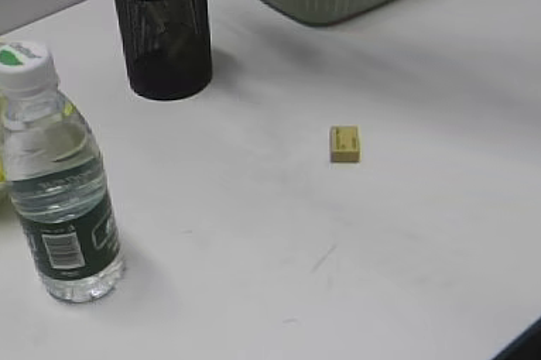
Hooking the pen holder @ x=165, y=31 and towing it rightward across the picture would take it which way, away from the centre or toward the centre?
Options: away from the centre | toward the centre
toward the centre
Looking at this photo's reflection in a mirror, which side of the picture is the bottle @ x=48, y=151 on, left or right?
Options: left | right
right
